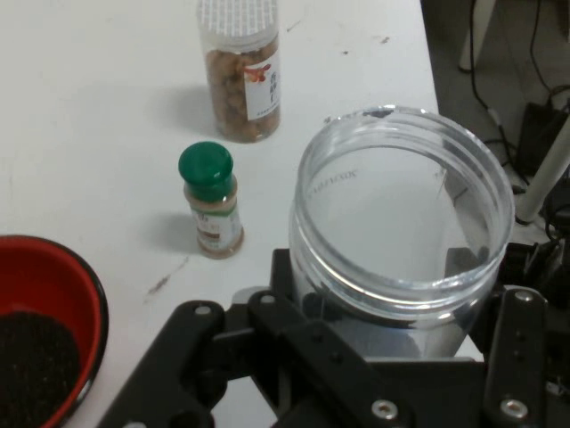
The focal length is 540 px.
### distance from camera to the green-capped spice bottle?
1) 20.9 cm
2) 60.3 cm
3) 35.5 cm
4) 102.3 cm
3)

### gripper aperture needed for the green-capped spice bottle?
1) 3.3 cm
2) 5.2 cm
1)

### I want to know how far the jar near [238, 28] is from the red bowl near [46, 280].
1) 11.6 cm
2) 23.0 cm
2)

